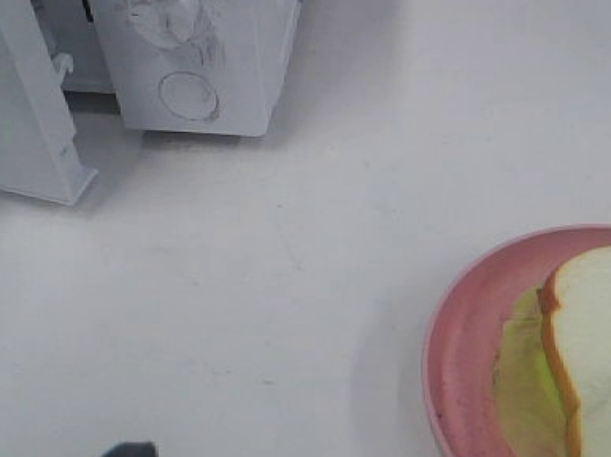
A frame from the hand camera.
For this image, determine the depth of the round pink plate at pixel (461, 348). Give it in centimetres. Tell me briefly. 42.1cm from the camera.
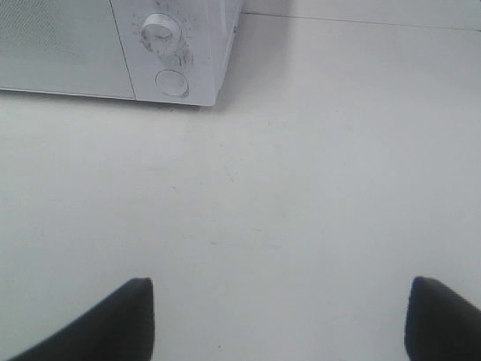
For this image, determine the depth of the round button at pixel (171, 81). Give it in centimetres. Tell me briefly. 49.2cm from the camera.
